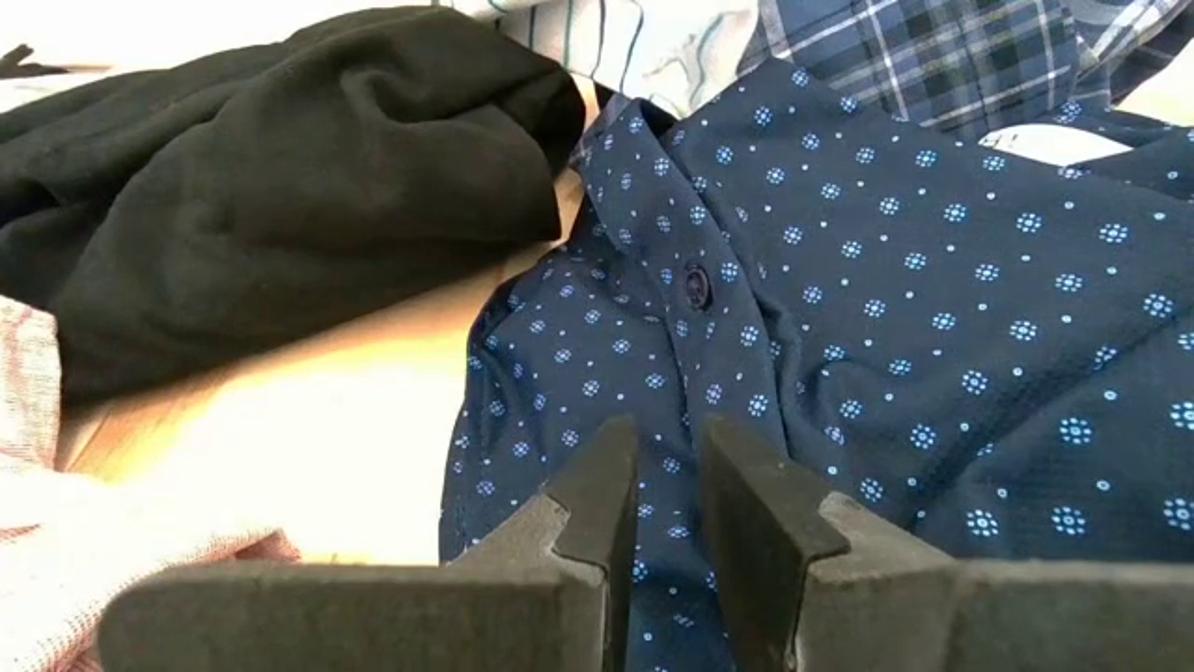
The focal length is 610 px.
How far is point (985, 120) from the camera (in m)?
0.17
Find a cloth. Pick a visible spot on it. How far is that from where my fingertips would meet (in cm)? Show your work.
Where the fingertips would meet: pixel (661, 440), depth ≈ 10.9 cm
Cloth: pixel (254, 189), depth ≈ 18.7 cm
Ahead = object depth - fingertip depth = 18.7 - 10.9 = 7.8 cm
Right of the fingertips ≈ -11.9 cm
Down from the fingertips ≈ -6.5 cm
Straight-line distance = √(ahead² + right² + down²) = √(7.8² + (-11.9)² + (-6.5)²) = 15.6 cm
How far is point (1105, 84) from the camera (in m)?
0.17
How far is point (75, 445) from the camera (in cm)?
20.5
